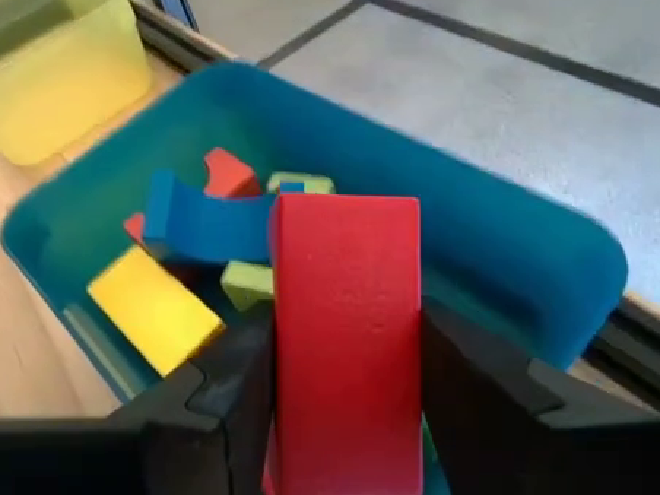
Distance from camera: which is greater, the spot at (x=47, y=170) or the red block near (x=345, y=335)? The spot at (x=47, y=170)
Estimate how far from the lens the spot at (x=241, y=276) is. 0.186 metres
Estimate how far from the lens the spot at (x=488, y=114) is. 1.479 metres
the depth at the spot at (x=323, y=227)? 0.097 metres
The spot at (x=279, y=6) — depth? 2.024 metres
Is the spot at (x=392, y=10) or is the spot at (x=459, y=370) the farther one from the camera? The spot at (x=392, y=10)
